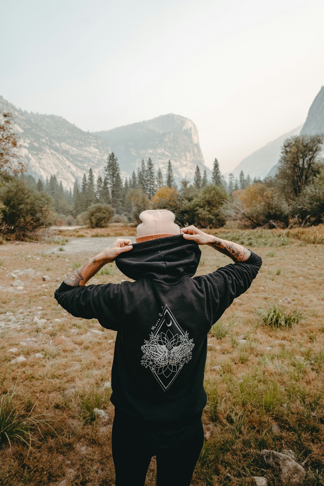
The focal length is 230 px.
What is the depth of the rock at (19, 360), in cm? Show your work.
Endpoints: (10, 363), (26, 358)
Physical size ~ 21.8 cm
Size in the image = sqrt((26 - 10)**2 + (363 - 358)**2) = 17 px
Depth = focal length * physical size / size in the image = 230 * 21.8 / 17 = 294.9 cm
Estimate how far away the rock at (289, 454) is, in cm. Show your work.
Endpoints: (282, 449), (295, 457)
Physical size ~ 12.8 cm
Size in the image = sqrt((295 - 282)**2 + (457 - 449)**2) = 15 px
Depth = focal length * physical size / size in the image = 230 * 12.8 / 15 = 196.3 cm
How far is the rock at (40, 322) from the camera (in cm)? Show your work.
Endpoints: (33, 319), (46, 322)
Physical size ~ 24.4 cm
Size in the image = sqrt((46 - 33)**2 + (322 - 319)**2) = 13 px
Depth = focal length * physical size / size in the image = 230 * 24.4 / 13 = 431.7 cm
